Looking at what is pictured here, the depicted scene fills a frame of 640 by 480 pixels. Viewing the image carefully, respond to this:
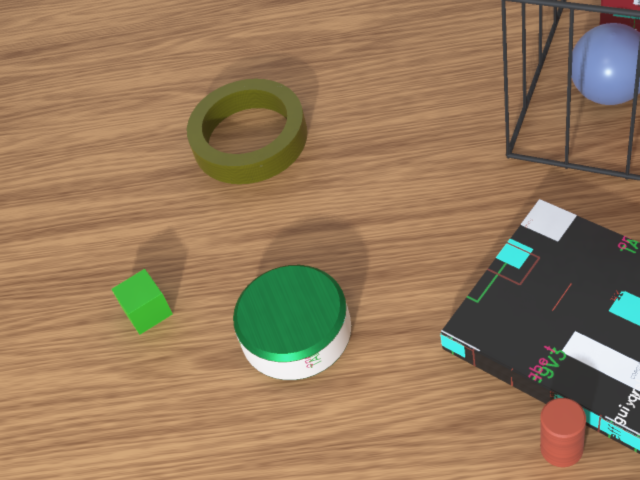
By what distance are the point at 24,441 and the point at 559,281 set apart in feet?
1.352

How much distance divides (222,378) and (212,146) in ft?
0.782

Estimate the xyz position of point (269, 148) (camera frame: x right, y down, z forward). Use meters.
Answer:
(-0.043, -0.077, 0.885)

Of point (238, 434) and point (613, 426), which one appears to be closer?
point (613, 426)

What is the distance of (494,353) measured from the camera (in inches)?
28.87

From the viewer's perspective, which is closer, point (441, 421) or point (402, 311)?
point (441, 421)

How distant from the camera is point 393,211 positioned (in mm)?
854

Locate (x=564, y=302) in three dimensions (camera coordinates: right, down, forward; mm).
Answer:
(175, 45, 749)

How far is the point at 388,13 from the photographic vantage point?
0.998 meters

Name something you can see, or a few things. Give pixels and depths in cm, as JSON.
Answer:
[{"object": "block", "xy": [142, 301], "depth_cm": 80.2}, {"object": "can", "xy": [292, 322], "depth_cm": 76.2}]

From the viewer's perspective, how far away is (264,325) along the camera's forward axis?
0.765 metres

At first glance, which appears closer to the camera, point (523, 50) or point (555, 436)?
point (555, 436)

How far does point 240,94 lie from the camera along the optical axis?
0.936m

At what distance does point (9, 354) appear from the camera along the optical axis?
0.830 meters

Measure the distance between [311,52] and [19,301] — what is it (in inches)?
13.83

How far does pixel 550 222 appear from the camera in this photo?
793 millimetres

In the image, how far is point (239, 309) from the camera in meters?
0.777

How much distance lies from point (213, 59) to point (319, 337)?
0.362 metres
